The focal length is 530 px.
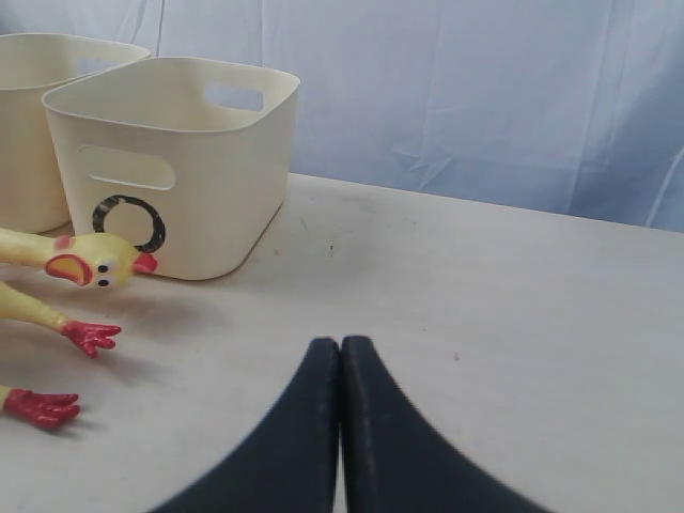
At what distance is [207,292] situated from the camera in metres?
0.458

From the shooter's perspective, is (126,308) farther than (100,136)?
Yes

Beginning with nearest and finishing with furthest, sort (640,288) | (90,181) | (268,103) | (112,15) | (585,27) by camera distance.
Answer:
1. (90,181)
2. (640,288)
3. (268,103)
4. (585,27)
5. (112,15)

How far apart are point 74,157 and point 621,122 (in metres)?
0.672

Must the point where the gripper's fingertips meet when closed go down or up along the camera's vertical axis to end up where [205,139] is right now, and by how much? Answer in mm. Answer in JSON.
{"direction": "up", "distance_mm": 103}

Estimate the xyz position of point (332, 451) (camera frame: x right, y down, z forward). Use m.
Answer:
(-0.001, 0.032, 0.078)

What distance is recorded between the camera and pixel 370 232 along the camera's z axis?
1.921 feet

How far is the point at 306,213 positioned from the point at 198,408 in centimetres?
30.5

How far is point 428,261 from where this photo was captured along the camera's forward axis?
54.0 cm

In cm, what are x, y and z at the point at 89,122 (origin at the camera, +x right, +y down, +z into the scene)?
(-18.7, -8.3, 39.4)

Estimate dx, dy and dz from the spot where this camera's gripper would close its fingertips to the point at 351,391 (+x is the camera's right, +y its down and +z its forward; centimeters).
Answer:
(0.2, -0.4, -2.8)

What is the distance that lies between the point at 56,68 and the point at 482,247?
1.831ft

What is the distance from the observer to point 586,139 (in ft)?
2.437

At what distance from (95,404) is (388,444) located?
32.4 cm

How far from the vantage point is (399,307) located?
18.30 inches

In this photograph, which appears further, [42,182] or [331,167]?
[331,167]

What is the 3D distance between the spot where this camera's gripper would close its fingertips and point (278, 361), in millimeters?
282

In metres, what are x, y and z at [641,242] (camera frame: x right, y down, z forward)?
(0.352, 0.009, 0.621)

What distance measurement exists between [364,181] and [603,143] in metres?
0.345

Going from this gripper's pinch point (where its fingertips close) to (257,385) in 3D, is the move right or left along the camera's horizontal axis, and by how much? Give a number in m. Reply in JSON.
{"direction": "left", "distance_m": 0.058}

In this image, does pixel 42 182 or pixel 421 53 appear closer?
pixel 42 182

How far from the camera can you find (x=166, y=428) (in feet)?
1.089

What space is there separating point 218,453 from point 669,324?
405mm

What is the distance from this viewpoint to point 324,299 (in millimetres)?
465

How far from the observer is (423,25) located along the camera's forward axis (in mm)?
711

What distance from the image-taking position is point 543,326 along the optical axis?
459mm

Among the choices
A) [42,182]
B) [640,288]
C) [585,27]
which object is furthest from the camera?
[585,27]
